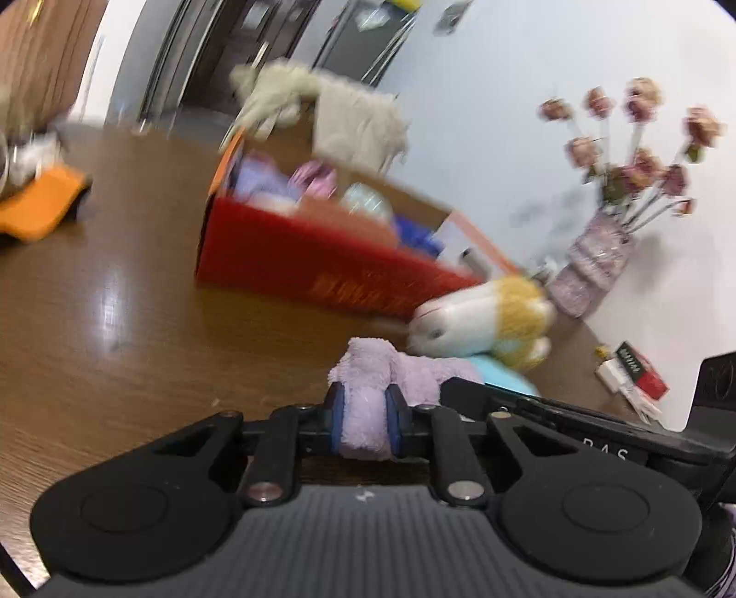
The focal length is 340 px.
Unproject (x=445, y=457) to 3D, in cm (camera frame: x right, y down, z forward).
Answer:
(1.8, 3.5, 7.2)

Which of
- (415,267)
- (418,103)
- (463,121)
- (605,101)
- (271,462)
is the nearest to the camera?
(271,462)

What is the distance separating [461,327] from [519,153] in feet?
3.414

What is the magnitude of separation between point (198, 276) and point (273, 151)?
226mm

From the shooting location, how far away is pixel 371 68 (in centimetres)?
237.4

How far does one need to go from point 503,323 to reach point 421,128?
1.741 m

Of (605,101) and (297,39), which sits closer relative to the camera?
(605,101)

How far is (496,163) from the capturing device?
1.114m

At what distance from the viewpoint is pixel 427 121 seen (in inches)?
63.85

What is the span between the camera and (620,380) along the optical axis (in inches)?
17.34

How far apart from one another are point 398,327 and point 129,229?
247 mm

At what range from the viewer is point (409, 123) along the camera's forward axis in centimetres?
181.5

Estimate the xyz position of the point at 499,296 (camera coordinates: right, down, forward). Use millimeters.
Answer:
(102, -9, 252)

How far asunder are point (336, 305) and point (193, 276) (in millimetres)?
112

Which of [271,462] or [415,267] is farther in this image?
[415,267]

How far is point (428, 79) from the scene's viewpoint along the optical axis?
1718 mm

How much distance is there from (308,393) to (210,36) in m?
4.743

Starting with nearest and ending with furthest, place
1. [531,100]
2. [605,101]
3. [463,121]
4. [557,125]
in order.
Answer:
1. [605,101]
2. [557,125]
3. [531,100]
4. [463,121]

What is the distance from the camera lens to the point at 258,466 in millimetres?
68

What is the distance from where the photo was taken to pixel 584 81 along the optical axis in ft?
2.468

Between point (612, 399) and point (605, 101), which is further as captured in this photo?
point (605, 101)

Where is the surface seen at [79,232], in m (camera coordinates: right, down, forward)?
(-0.225, -0.059, 0.195)

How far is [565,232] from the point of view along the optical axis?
81.6cm
